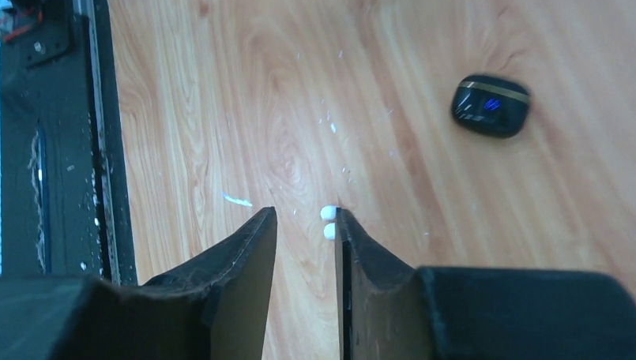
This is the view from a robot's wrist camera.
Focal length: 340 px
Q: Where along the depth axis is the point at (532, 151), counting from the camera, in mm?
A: 253
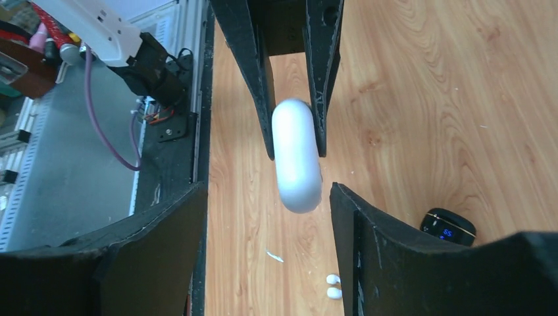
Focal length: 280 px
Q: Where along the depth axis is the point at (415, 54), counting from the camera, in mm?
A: 430
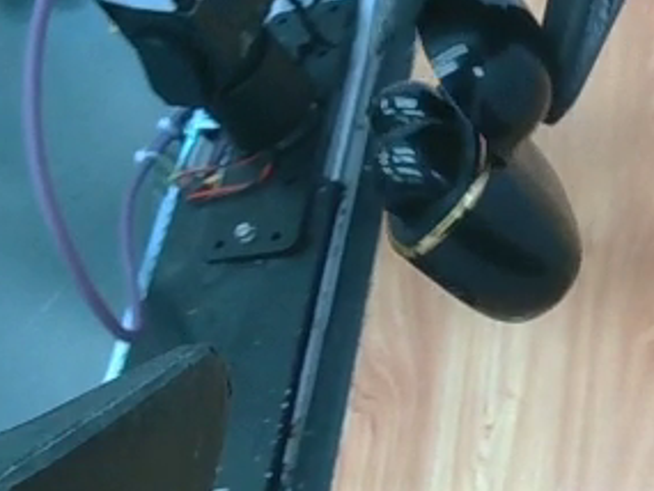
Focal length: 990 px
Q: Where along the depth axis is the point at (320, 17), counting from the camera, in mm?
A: 686
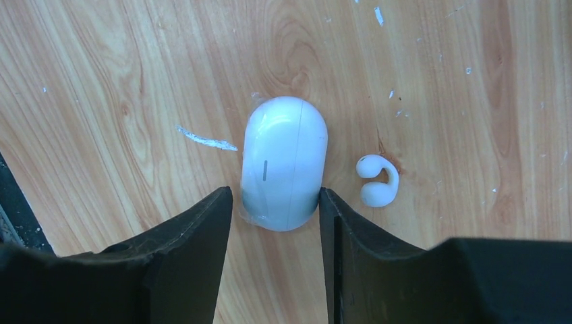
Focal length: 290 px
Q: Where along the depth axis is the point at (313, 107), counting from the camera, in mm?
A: 137
